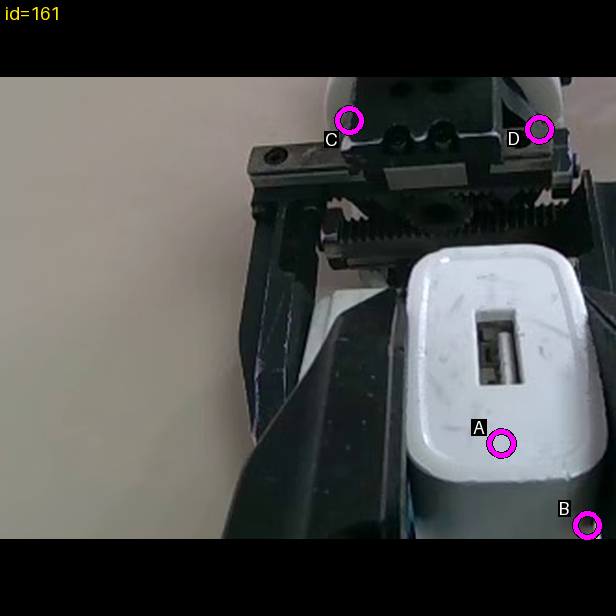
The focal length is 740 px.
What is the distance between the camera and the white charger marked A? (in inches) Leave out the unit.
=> 3.0
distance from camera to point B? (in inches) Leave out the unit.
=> 3.1
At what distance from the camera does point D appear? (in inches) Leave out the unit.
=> 6.2
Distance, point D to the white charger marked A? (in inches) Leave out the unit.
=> 4.1
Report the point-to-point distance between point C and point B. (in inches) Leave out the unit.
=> 4.2
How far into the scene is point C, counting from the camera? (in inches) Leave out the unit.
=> 6.3
